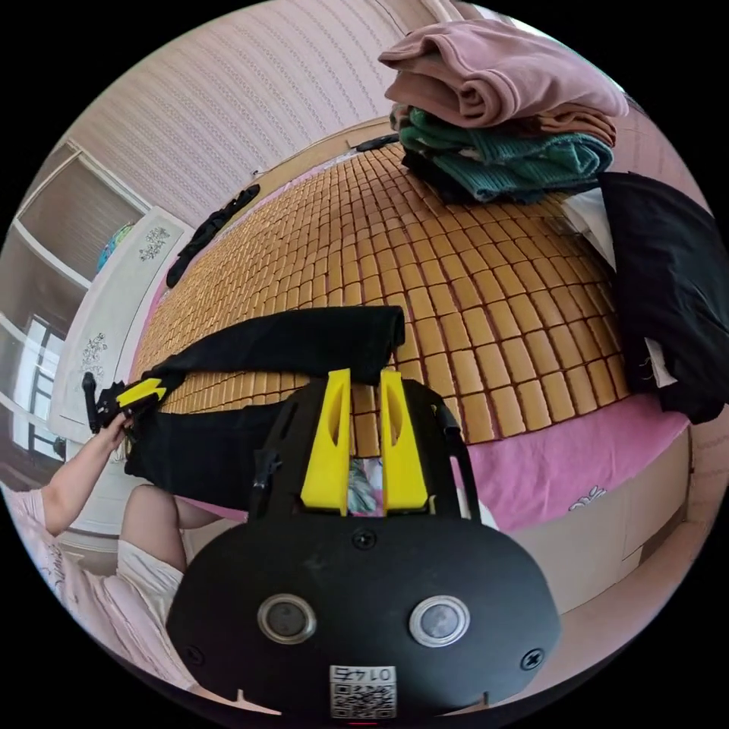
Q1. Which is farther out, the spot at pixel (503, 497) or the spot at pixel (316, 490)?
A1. The spot at pixel (503, 497).

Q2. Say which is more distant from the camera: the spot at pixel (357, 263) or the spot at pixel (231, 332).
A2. The spot at pixel (231, 332).

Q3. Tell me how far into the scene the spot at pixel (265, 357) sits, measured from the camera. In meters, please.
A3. 0.223 meters.

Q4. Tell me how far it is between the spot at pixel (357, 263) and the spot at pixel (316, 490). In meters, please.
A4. 0.231 meters.

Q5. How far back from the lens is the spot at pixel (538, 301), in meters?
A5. 0.133 meters.

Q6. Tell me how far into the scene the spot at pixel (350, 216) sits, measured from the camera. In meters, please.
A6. 0.274 meters.

